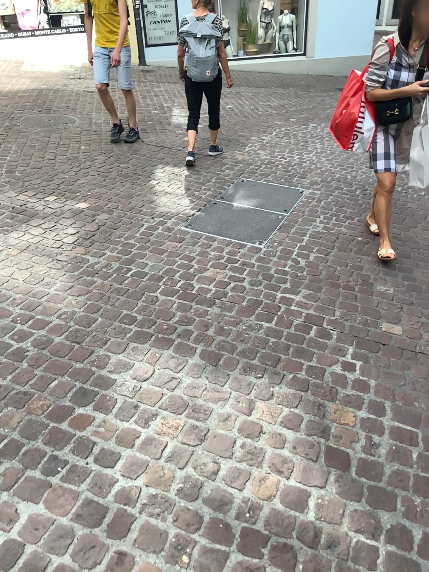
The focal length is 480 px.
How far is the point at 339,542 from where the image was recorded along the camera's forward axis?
1477 millimetres

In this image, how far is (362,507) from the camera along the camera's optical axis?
158 centimetres

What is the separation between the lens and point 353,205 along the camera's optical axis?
397cm

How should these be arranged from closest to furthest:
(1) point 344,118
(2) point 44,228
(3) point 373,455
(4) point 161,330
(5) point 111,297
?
(3) point 373,455 → (4) point 161,330 → (5) point 111,297 → (1) point 344,118 → (2) point 44,228

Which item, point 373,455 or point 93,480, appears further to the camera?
point 373,455

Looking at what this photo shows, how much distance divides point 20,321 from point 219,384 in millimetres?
1058

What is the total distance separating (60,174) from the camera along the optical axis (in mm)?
4242

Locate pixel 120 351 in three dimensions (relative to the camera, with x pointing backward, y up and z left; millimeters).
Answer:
(-2213, -330, 432)

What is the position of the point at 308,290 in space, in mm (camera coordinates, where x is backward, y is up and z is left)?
(-2768, -62, -552)

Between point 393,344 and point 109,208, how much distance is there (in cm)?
231

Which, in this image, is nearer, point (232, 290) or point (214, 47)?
point (232, 290)

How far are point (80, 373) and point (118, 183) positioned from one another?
2.41m

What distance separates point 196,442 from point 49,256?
170cm

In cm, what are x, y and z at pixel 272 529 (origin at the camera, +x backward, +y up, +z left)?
(-150, -79, -19)

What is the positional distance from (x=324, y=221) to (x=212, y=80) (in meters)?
1.83

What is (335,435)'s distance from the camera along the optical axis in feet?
6.02

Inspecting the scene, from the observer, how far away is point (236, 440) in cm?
179

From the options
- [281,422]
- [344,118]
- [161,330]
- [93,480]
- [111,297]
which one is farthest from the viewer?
[344,118]

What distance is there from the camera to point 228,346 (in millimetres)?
2285

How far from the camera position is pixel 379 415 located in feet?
6.34

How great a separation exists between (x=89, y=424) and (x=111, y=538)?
0.47 m

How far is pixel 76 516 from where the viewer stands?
4.95ft

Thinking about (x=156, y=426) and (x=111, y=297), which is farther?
(x=111, y=297)
